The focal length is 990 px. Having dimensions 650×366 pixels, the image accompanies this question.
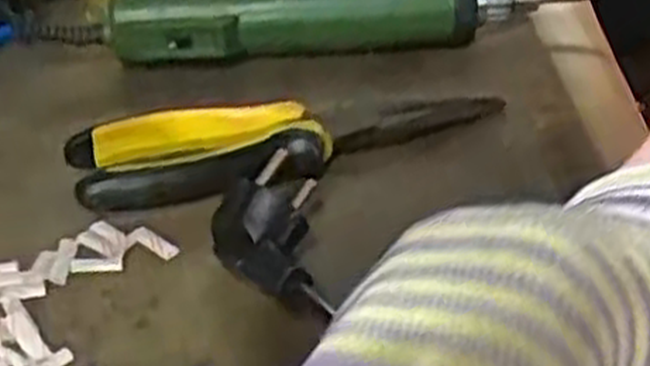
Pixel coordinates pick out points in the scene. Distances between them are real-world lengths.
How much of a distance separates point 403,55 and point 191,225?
0.169 metres

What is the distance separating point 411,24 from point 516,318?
365 millimetres

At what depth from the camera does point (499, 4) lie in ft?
1.678

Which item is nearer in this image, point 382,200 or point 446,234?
point 446,234

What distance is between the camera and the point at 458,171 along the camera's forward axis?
440mm

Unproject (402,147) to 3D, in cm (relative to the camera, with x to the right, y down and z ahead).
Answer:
(3.5, -1.6, 44.3)

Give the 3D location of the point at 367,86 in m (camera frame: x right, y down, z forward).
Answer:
(0.021, -0.048, 0.494)

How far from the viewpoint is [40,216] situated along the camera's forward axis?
0.405 meters

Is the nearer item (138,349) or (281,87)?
(138,349)

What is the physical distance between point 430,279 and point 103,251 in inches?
9.24

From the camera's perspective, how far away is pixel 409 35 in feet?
1.688

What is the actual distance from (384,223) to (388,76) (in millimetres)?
104

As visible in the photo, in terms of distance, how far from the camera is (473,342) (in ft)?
0.525

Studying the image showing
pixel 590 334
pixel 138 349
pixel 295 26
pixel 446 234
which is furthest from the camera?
pixel 295 26

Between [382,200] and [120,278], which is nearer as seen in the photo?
[120,278]

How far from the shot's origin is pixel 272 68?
1.643 ft

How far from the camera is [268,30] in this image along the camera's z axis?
1.620 feet

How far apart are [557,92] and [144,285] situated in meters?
0.223

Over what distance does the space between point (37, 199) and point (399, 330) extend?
0.282 m

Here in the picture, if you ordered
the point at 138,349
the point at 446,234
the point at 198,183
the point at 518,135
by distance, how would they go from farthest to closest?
the point at 518,135, the point at 198,183, the point at 138,349, the point at 446,234

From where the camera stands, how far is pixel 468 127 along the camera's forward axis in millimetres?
452

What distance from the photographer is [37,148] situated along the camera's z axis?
1.486ft

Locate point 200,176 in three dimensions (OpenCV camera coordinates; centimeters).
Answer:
(-5.0, -0.3, 40.3)
